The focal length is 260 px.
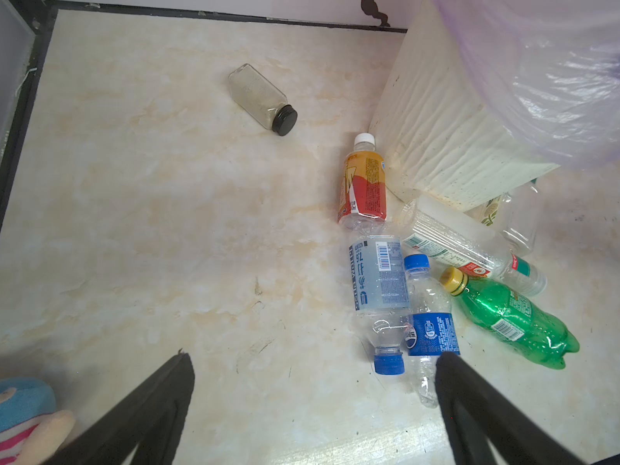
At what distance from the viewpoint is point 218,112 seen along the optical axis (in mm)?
392

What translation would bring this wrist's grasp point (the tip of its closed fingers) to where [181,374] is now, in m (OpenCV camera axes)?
(-0.048, 0.001, 0.000)

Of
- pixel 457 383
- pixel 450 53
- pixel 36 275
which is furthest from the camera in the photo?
pixel 36 275

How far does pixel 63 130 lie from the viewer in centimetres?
34.8

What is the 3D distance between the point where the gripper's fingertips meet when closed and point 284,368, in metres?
0.229

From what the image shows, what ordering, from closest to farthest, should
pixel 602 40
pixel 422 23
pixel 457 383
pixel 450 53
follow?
1. pixel 457 383
2. pixel 602 40
3. pixel 450 53
4. pixel 422 23

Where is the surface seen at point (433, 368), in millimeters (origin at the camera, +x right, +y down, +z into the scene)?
(132, 135, 280)

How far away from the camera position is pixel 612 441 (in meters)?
0.330

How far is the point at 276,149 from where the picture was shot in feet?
1.269

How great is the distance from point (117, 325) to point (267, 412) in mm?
187

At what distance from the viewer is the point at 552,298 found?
0.378 meters

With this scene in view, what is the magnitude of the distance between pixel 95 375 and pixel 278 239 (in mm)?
234

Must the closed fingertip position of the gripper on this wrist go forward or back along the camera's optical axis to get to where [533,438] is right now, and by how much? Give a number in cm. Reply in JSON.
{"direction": "back", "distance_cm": 3.8}

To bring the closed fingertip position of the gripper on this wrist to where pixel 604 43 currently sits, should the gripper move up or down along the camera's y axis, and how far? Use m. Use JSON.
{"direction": "up", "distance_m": 0.153}

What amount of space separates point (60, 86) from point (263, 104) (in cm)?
29.3

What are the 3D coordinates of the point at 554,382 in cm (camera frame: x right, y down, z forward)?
(31.8, 18.2, 34.2)

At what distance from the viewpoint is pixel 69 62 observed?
14.99 inches

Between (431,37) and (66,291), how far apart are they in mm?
450

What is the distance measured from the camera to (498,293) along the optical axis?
0.312m

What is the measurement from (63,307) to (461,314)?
480mm

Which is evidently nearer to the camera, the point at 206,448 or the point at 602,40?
the point at 602,40

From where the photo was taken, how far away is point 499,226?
0.349m

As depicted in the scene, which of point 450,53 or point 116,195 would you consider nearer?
point 450,53

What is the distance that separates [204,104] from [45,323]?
32.2 centimetres

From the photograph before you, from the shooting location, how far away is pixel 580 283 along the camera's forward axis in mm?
393

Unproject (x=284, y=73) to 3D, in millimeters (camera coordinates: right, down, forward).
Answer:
(-44, -254, 435)

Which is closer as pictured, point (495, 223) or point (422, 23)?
point (422, 23)
